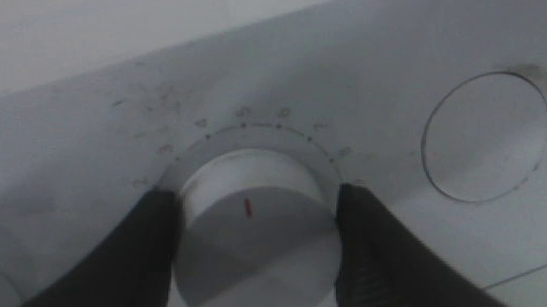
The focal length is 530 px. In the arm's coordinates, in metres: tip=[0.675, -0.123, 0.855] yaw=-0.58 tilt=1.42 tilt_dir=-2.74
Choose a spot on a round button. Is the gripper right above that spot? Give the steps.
Round button: pixel (486, 136)
Spot straight below the gripper: (253, 226)
Error right in the image ≈ -0.004 m
Error up in the image ≈ -0.008 m (measured parallel to the ground, though from here the point appears above the landing spot)
Image right, in the arm's axes = (cos(yaw), sin(yaw)) = (cos(-0.58), sin(-0.58)) = (0.836, -0.548)
Image up, in the arm's axes = (-sin(yaw), cos(yaw)) = (0.548, 0.836)
Move = error right · image right + error up · image up = -0.004 · (0.836, -0.548) + (-0.008) · (0.548, 0.836) = (-0.008, -0.004) m
Goal = tip + move = (0.675, -0.123) + (-0.008, -0.004) = (0.667, -0.127) m
Length of the move = √((-0.008)² + (-0.004)²) = 0.009 m
Lined up (within 0.02 m)? 0.009 < 0.02, so yes
